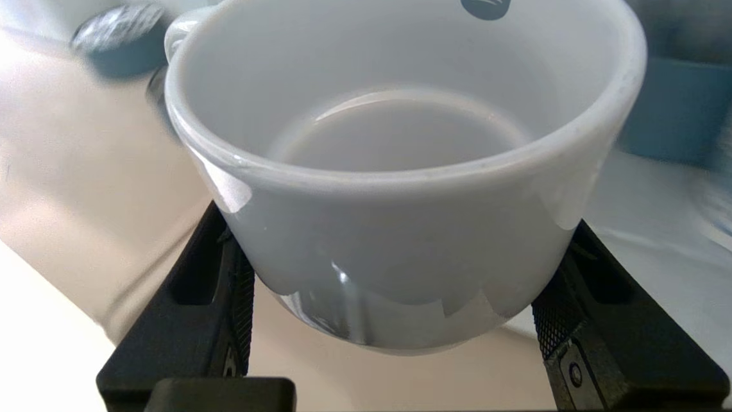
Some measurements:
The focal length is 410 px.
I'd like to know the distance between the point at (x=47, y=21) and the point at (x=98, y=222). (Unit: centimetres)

About 40.3 centimetres apart.

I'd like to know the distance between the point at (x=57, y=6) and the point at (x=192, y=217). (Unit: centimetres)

About 44.0 centimetres apart.

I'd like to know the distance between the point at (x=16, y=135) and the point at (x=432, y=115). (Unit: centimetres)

About 65.0 centimetres apart.

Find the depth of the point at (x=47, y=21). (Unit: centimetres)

It's 58.9 centimetres away.

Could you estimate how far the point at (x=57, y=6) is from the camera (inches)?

Roughly 22.2 inches.

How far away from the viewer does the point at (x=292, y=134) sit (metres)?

Roughly 0.117 metres from the viewpoint.

